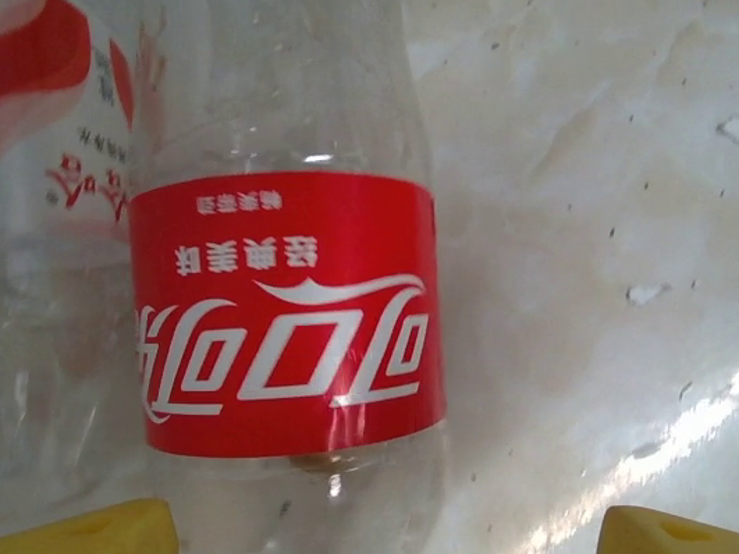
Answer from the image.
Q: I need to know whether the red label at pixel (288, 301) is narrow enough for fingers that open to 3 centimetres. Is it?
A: nope
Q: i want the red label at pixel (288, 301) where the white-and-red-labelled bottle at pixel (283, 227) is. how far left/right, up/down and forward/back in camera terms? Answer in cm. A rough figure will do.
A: 0 centimetres to the left, 1 centimetre up, 0 centimetres back
